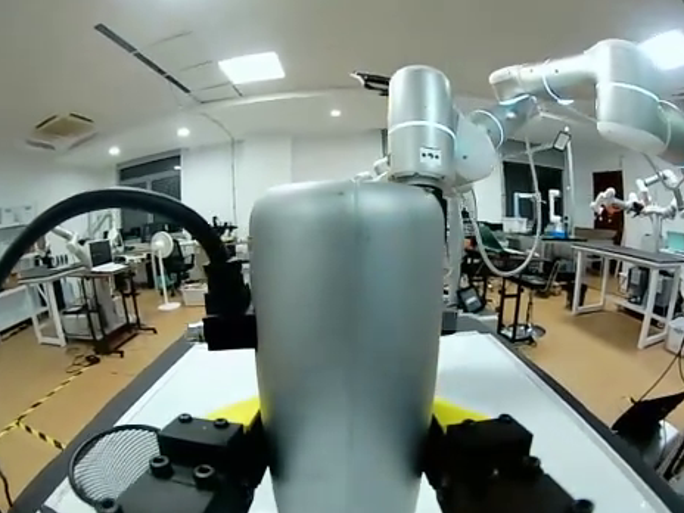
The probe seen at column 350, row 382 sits 7 centimeters from the camera.
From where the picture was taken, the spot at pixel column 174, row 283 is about 431 centimeters away.
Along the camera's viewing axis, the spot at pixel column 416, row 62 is 280 centimeters out.
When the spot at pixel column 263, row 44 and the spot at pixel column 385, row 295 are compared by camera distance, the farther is the spot at pixel column 263, row 44.
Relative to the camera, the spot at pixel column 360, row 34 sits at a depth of 228 centimeters.
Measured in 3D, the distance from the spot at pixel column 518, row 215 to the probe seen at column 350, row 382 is 545 centimeters.
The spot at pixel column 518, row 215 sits 460 centimeters from the camera.
